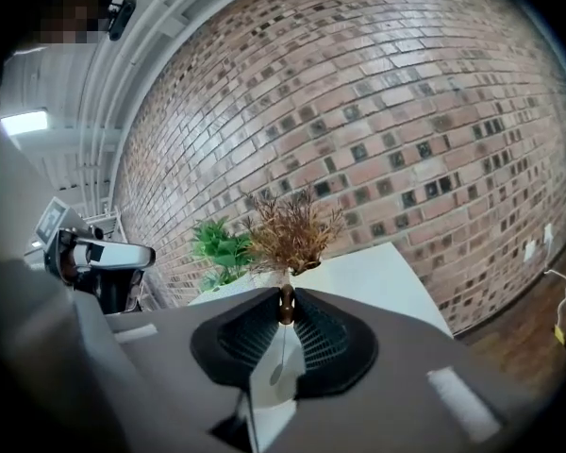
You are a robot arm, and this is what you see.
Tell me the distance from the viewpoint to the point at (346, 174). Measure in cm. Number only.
38.0
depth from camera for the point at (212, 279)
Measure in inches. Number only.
14.9
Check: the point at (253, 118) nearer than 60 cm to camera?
yes
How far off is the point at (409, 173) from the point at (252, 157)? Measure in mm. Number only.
512
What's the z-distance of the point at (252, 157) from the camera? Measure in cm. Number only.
47.4
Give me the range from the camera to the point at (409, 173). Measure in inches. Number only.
12.1
